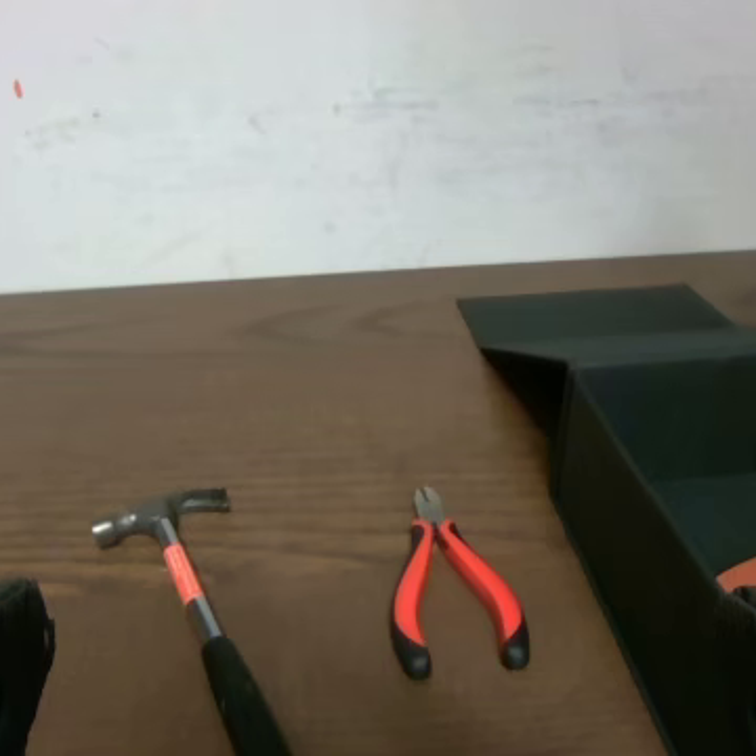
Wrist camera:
<question>Taking max over x of the image's centre point and the hammer at x=152, y=521, which would be picked, the centre or the object?</question>
<answer>the centre</answer>
<question>If the robot must leave behind whichever item appears nearer the top of the photo, which of the black handle at x=248, y=723 or the hammer at x=152, y=521 does it take?</question>
<answer>the black handle</answer>
<question>In which direction, right or left, would the black handle at x=248, y=723 travel across the frame if it were taken away from the middle?</question>
<answer>left</answer>
